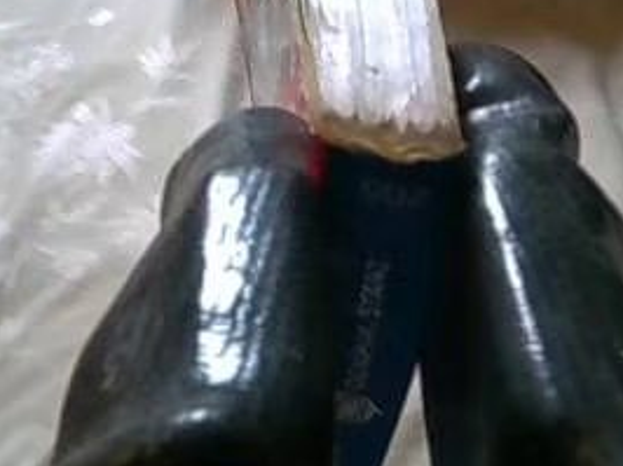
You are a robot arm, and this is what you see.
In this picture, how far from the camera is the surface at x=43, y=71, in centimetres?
74.5
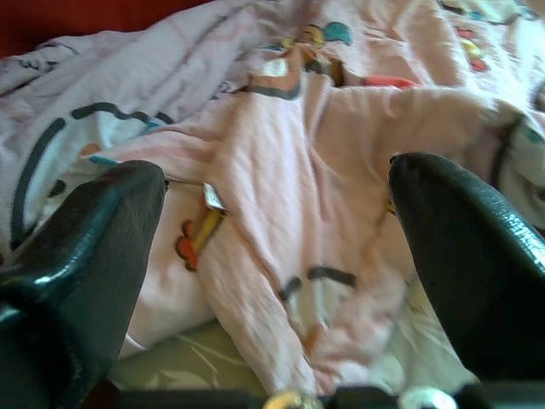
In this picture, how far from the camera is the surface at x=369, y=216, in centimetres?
30.8
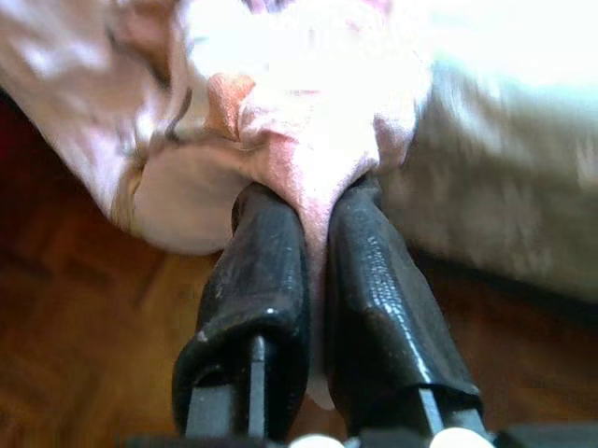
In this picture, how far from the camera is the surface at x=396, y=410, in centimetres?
6.8
